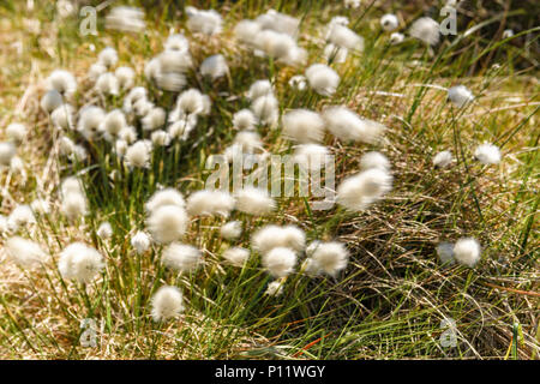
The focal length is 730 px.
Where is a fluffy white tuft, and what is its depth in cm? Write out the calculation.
Pixel: (167, 304)
Endpoints: (154, 321), (177, 288)
Size in the image = √((177 - 154)² + (321 - 288)²) = 40 px
True size ≈ 4.0 cm
Depth = focal length × true size / size in the image = 730 × 4.0 / 40 = 73.0 cm
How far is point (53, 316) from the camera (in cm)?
90.6
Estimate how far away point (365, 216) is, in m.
0.888
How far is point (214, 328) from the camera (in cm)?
81.2
